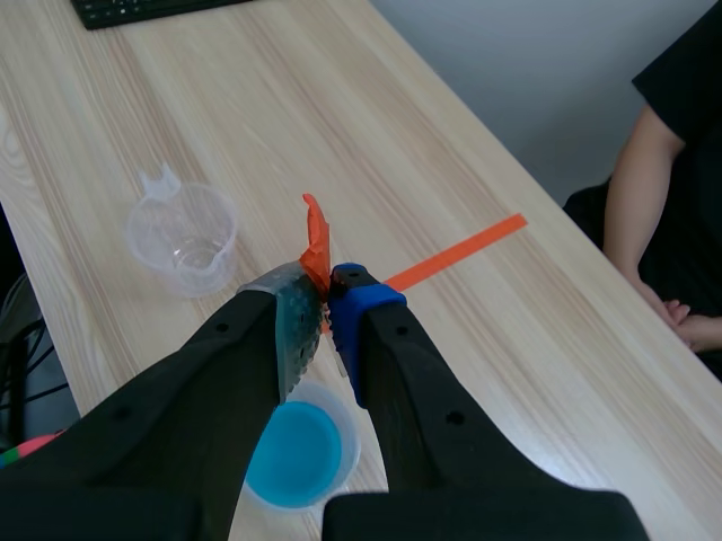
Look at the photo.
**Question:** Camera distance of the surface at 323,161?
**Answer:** It's 56.5 cm away.

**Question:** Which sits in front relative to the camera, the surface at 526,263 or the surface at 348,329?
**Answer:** The surface at 348,329 is in front.

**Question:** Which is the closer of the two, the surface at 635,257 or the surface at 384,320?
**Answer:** The surface at 384,320, by the look of it.

